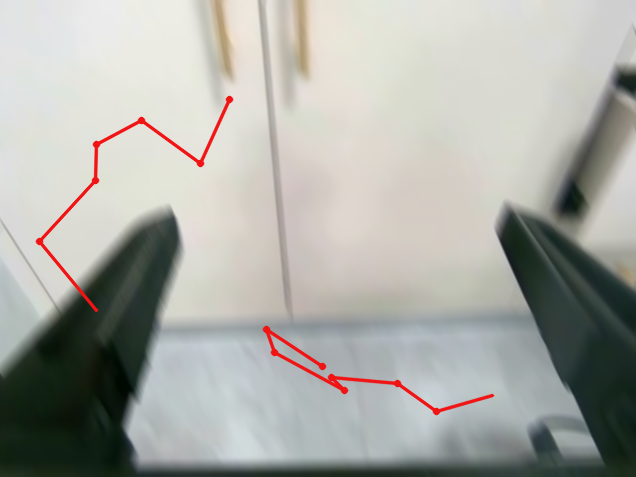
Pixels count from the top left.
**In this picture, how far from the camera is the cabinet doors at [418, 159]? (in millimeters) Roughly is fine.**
571 mm.

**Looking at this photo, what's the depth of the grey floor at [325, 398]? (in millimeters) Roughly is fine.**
781 mm.

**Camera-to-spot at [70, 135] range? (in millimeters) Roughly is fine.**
522 mm.

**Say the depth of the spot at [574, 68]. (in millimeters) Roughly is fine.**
501 mm.

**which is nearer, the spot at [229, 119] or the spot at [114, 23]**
The spot at [114, 23].

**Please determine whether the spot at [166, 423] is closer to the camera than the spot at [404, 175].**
No.

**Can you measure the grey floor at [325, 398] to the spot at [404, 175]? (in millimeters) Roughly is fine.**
435 mm.

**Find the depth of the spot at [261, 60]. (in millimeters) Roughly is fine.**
474 mm.

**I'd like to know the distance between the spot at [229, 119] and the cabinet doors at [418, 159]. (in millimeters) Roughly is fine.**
246 mm.

